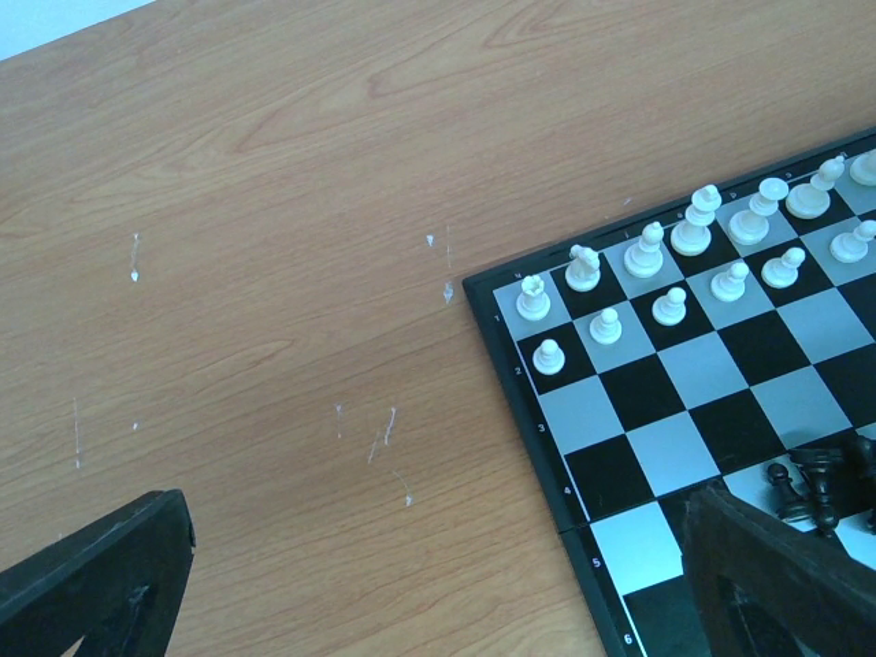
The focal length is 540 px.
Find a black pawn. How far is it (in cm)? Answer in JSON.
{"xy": [795, 507], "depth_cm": 22.6}
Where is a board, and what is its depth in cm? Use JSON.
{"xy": [659, 414], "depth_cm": 25.7}
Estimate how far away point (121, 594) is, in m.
0.076
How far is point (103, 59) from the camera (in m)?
0.460
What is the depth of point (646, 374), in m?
0.265
